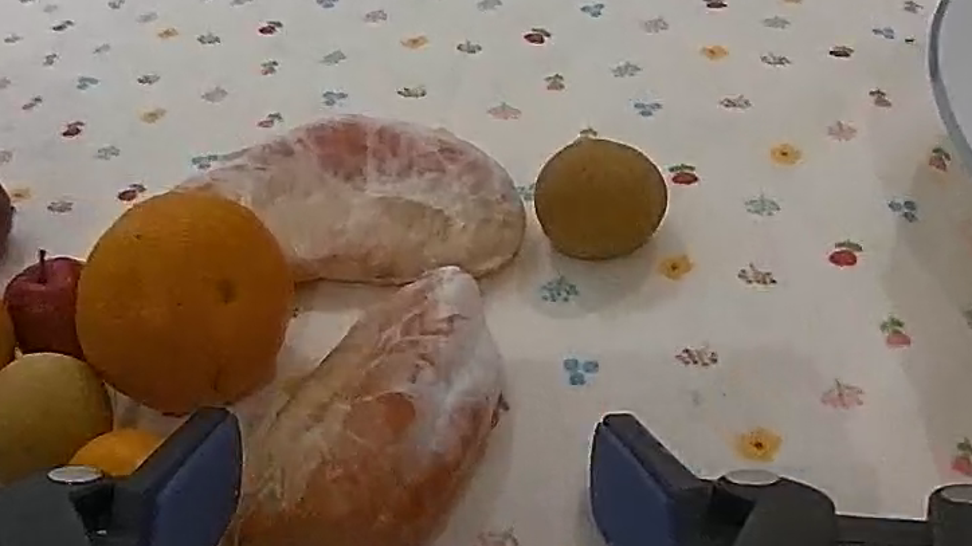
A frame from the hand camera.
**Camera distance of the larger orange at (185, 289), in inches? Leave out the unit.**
7.0

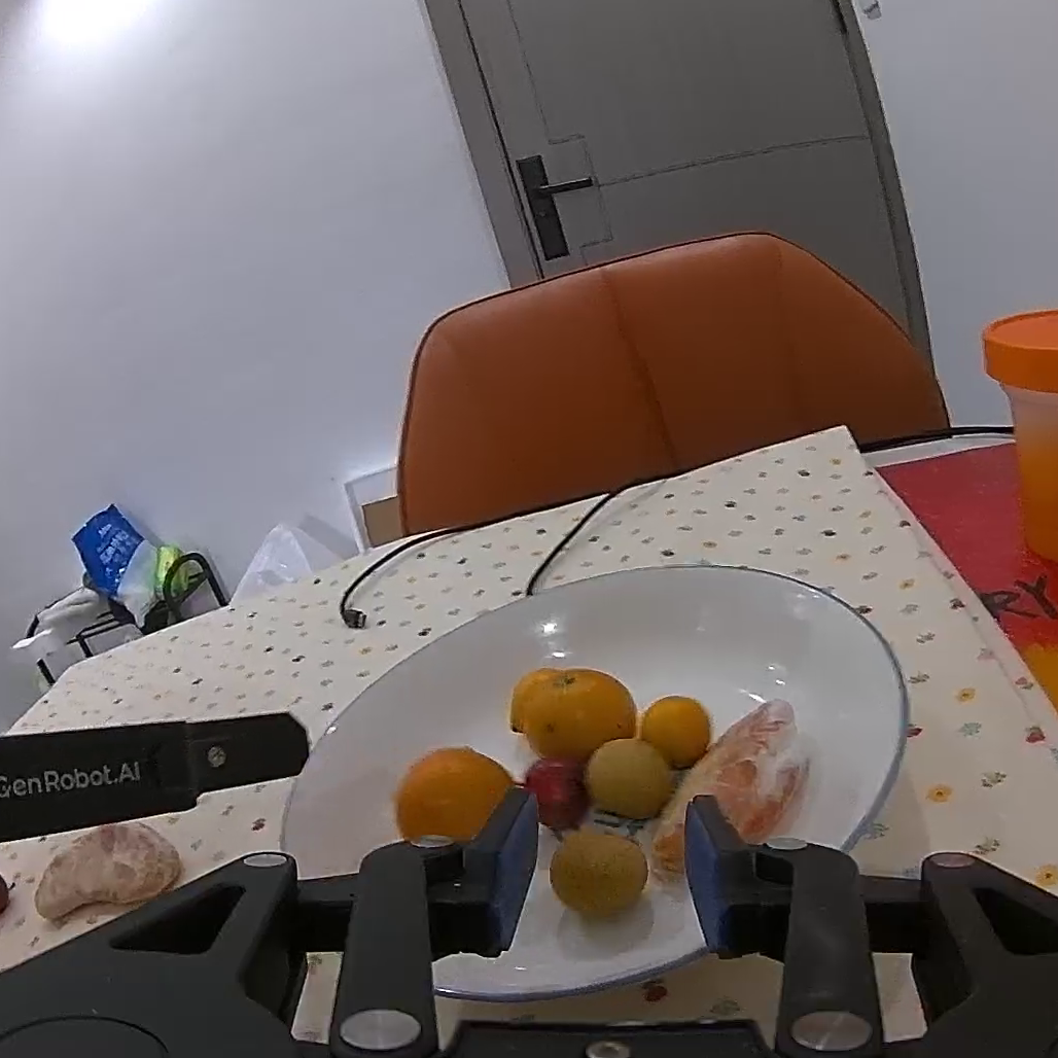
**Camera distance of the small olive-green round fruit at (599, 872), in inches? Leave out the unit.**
7.8

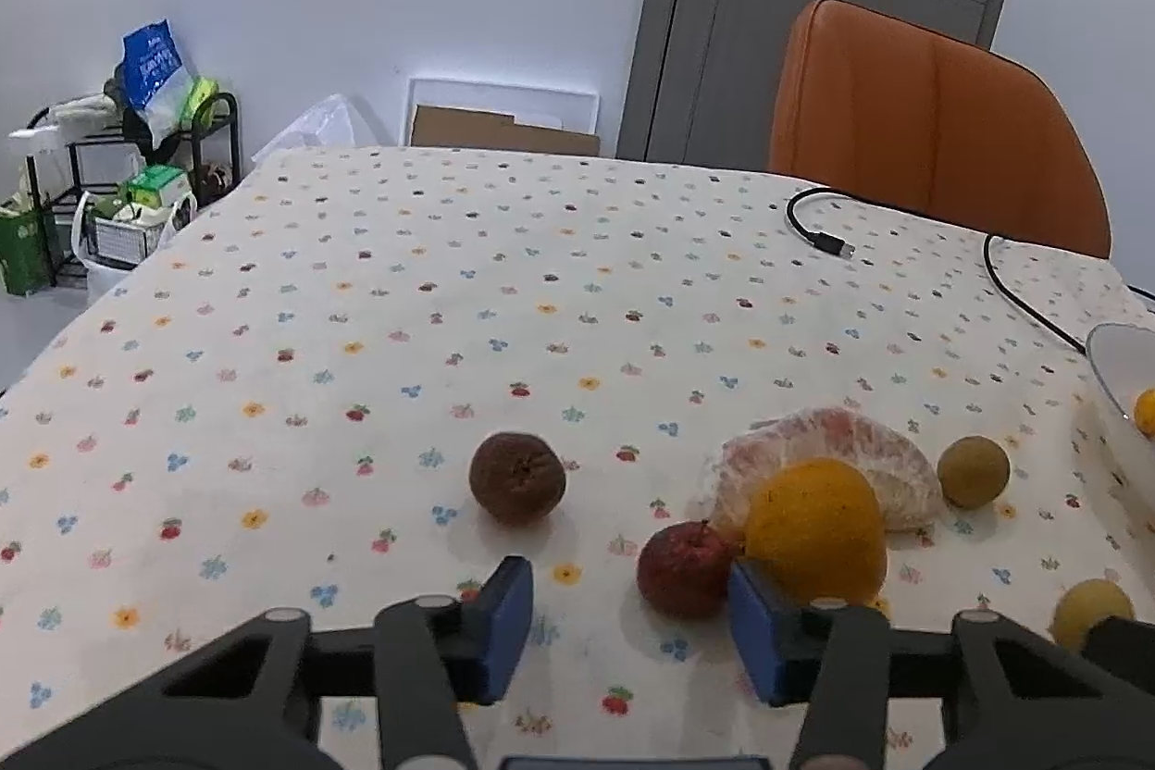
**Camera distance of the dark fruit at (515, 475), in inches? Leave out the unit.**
6.9

